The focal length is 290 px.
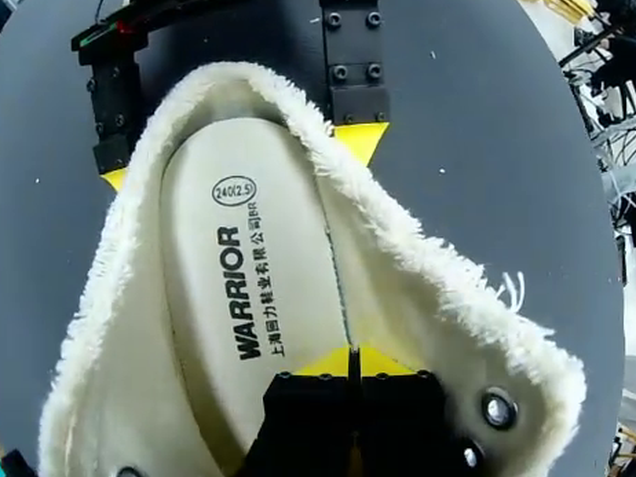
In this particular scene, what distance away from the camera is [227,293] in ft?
0.335

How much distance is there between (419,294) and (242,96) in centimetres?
9.0

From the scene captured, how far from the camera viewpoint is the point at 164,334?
0.086 meters

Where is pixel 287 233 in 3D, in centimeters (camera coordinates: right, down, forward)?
(-1.1, -0.2, 10.5)

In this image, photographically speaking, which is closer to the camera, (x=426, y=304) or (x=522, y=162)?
(x=426, y=304)

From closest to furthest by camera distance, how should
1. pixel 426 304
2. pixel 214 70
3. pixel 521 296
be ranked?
1. pixel 426 304
2. pixel 214 70
3. pixel 521 296

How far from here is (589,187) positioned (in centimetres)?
14.5

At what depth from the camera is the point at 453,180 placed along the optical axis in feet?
0.446

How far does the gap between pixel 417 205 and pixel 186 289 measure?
0.356 feet

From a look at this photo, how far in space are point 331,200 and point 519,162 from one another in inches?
5.09

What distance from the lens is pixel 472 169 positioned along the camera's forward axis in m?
0.137

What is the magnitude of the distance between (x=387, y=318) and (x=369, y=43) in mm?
95

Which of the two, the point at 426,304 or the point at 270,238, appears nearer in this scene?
the point at 426,304

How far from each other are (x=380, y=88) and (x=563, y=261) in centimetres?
15.9

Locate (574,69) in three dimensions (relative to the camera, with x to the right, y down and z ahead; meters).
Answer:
(1.409, -0.995, 0.943)

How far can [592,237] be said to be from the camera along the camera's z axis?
0.141 m

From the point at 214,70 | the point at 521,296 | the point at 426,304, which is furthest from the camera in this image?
the point at 521,296

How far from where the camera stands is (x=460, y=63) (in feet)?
0.473

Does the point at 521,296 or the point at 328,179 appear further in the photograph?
the point at 521,296

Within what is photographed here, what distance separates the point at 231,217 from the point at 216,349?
0.163ft

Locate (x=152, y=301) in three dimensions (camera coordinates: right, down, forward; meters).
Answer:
(-0.054, 0.020, 0.081)

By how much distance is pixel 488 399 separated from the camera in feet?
0.163

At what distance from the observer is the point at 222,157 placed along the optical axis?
0.344 ft
